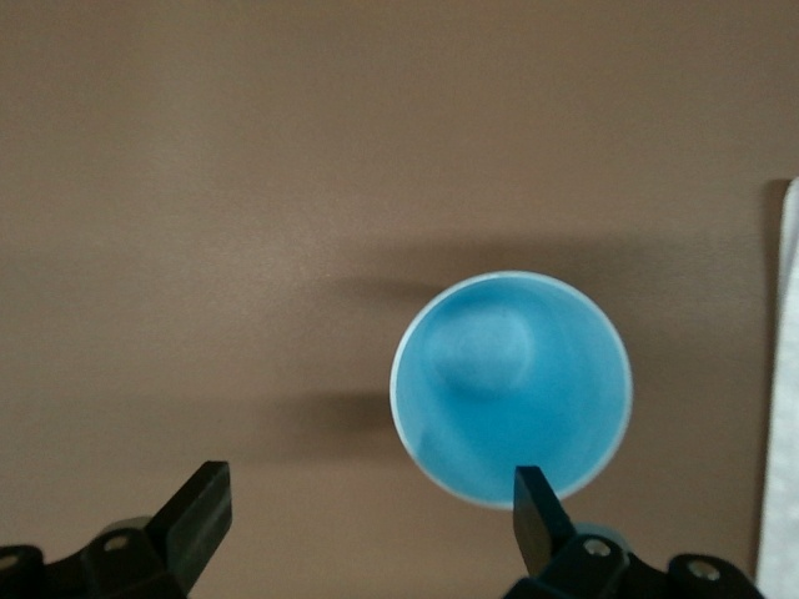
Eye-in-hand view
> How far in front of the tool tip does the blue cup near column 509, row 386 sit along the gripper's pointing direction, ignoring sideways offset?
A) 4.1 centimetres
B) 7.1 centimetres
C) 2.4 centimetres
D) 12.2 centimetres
B
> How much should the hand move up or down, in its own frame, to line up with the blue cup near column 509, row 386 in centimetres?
1.7 centimetres up.
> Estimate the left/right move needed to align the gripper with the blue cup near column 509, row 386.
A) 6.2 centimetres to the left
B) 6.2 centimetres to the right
B
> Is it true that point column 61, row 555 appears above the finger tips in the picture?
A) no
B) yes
A
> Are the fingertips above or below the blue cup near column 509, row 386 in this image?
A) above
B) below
B
